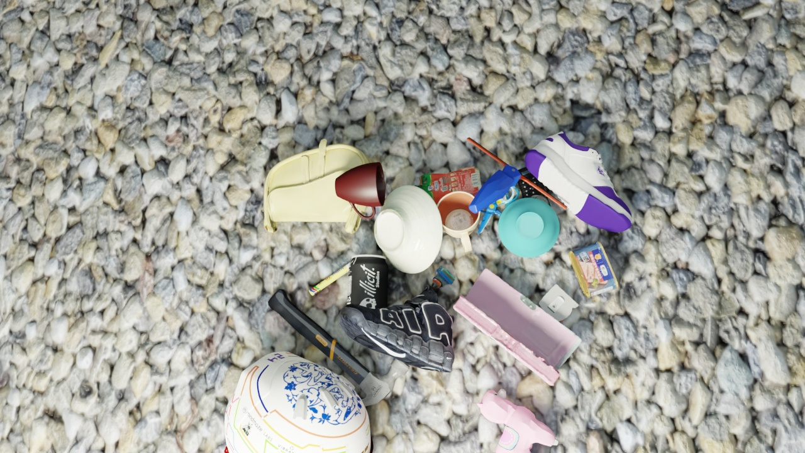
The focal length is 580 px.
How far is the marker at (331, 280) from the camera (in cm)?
120.3
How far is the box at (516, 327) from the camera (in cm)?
110.0
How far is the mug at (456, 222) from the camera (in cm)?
114.8
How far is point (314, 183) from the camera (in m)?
1.169
